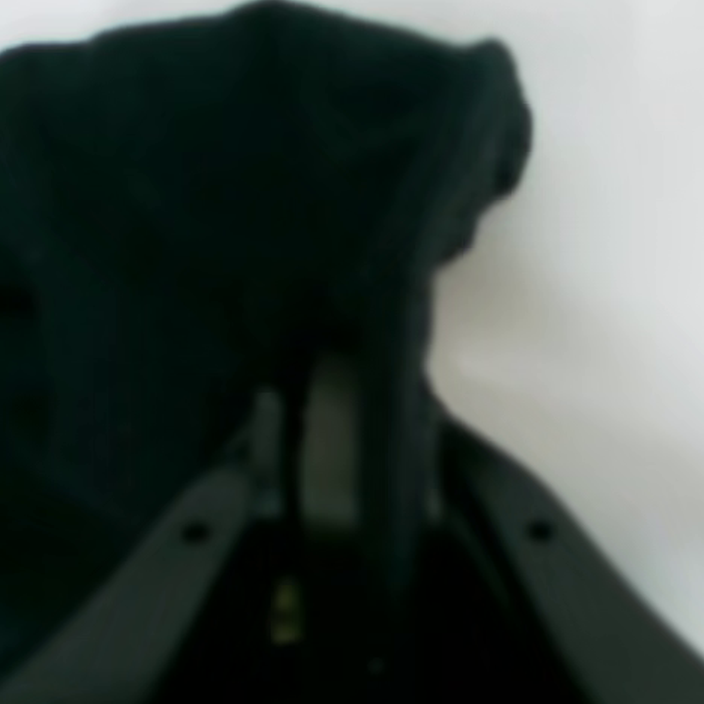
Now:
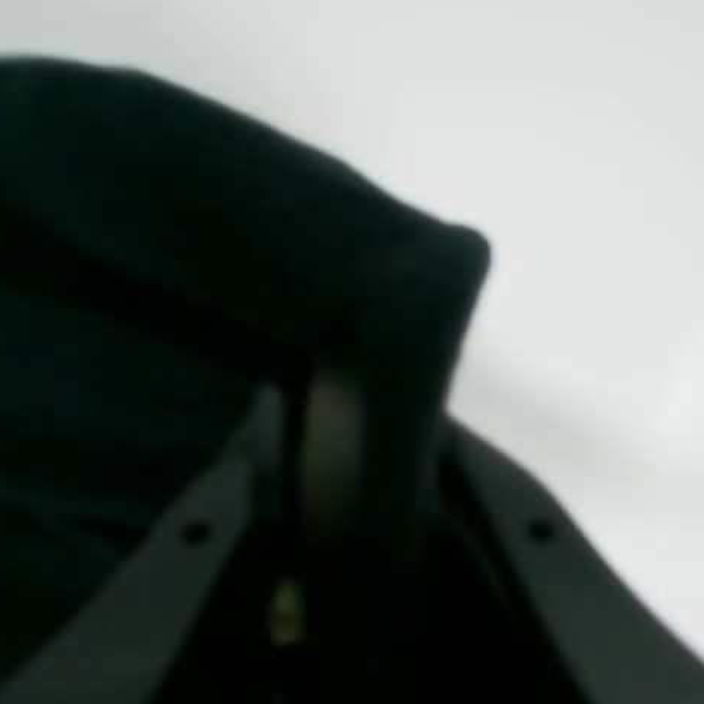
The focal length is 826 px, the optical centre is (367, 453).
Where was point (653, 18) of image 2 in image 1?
out of view
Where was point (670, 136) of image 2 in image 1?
out of view
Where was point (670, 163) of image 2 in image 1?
out of view
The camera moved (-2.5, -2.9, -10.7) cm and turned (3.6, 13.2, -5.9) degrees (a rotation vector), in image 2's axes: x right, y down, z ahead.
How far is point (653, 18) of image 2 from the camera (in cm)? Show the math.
Match in image 1: out of view, so can't triangulate
Depth by eye ≈ 21.7 cm
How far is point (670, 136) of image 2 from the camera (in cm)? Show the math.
Match in image 1: out of view, so can't triangulate
Depth by eye ≈ 22.2 cm
